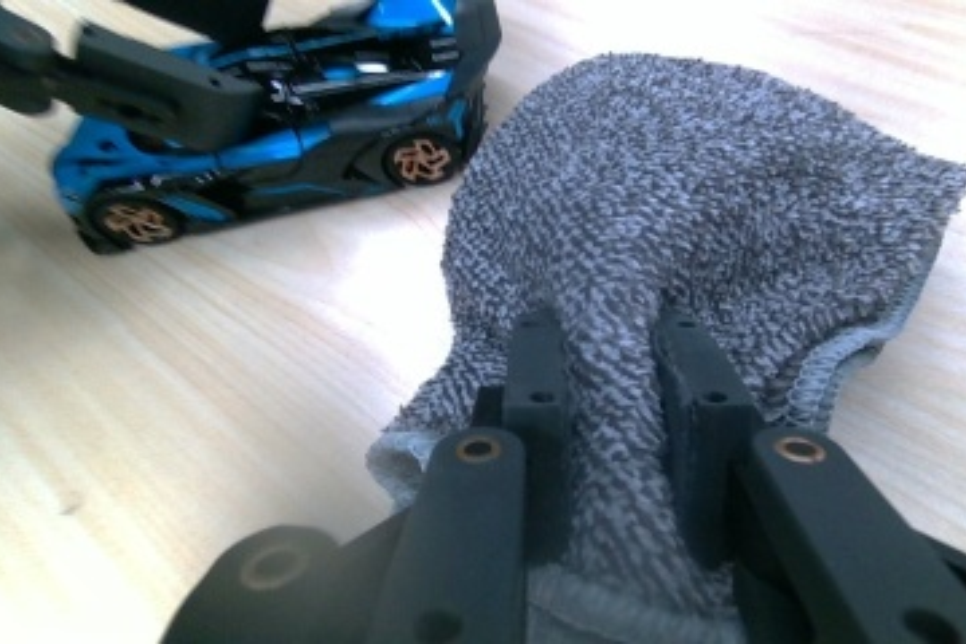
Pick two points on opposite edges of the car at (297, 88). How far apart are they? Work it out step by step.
True size ~ 13.9 cm
Opposite edges: (70, 138), (495, 46)
Apparent size = sqrt((495 - 70)**2 + (138 - 46)**2) = 435 px
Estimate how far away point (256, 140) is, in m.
0.169
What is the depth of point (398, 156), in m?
0.177
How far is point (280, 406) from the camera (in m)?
0.156
